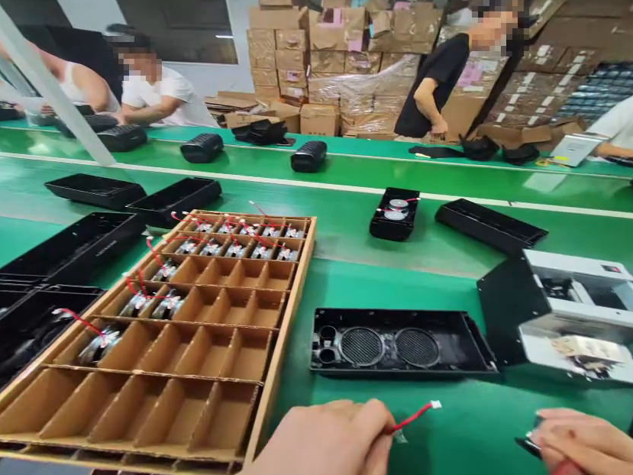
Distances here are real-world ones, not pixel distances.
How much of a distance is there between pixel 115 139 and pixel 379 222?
127.0 cm

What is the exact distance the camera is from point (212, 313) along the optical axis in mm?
372

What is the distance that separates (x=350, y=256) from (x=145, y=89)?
1.99m

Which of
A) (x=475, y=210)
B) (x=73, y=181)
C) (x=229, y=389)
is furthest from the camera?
(x=73, y=181)

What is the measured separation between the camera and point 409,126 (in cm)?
157.3

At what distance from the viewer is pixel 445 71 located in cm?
116.6

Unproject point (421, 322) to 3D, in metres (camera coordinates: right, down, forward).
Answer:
(0.170, 0.182, 0.377)

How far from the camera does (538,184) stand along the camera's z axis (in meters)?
1.24

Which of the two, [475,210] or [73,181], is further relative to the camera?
[73,181]

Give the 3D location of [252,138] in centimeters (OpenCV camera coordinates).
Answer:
(-30.7, -64.4, 118.0)

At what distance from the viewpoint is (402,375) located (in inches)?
12.65

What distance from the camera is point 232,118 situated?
10.371 feet

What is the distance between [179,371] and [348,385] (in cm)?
21.6

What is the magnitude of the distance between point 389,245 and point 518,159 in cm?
104.1

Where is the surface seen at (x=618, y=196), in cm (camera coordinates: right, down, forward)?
(130.3, -23.6, 95.4)

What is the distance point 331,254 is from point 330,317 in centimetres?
19.0

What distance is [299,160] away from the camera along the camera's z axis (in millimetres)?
879

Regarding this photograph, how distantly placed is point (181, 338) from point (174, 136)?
1.84m

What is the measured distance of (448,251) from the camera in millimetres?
567

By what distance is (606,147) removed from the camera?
3.644ft

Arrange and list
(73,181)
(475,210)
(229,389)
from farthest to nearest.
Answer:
1. (73,181)
2. (475,210)
3. (229,389)

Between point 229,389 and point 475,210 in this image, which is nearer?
point 229,389
